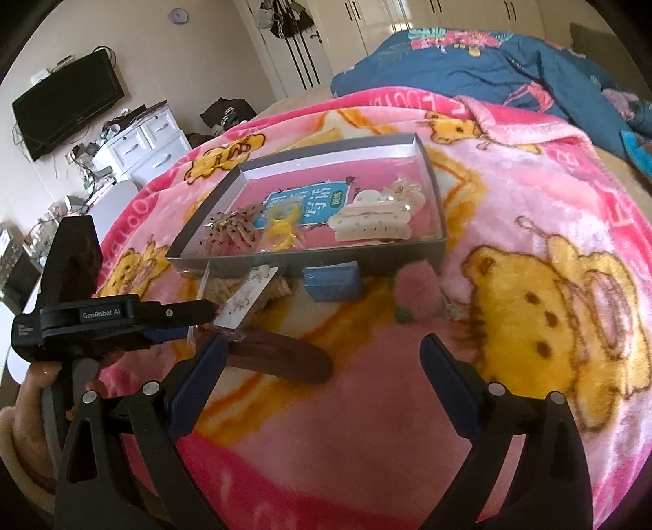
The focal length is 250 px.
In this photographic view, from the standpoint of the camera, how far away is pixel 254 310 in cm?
18.1

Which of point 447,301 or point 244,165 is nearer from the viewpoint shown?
point 447,301

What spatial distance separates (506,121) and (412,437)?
18.94 inches

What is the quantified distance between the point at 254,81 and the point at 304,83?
65.2cm

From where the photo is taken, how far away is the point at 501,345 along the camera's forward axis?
13.2 centimetres

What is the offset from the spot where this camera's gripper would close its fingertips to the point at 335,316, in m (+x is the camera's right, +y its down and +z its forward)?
(0.007, 0.001, 0.064)

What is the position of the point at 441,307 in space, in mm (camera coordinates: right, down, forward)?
(79, 26, 155)

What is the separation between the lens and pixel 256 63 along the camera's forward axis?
2.299 metres

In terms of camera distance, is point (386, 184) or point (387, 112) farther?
point (387, 112)

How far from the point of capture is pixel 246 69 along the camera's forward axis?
85.32 inches

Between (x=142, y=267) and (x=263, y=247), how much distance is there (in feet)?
0.851

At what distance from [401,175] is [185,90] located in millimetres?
2297

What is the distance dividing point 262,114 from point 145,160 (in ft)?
2.473

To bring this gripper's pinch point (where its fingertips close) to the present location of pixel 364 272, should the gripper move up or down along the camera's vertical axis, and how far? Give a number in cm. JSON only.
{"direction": "up", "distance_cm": 3.3}

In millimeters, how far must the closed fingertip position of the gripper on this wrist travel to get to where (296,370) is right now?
47

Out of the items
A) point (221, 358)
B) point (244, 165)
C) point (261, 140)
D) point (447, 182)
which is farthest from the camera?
point (261, 140)

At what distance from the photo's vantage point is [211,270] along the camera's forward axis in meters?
0.252

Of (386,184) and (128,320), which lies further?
(386,184)

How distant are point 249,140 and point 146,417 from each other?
2.115ft

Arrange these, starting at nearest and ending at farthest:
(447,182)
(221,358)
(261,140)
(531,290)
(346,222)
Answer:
(221,358), (531,290), (346,222), (447,182), (261,140)

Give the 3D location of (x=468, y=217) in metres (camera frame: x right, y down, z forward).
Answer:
(0.145, -0.051, 0.219)

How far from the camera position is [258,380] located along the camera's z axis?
0.165m

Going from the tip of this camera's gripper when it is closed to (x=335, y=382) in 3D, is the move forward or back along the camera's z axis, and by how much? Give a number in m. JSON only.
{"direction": "forward", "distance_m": 0.024}

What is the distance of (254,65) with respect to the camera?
7.468 feet

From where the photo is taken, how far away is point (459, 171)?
0.882 ft

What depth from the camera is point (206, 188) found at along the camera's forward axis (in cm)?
46.4

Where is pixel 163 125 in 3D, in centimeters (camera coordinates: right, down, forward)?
(-100.7, -89.4, 113.9)
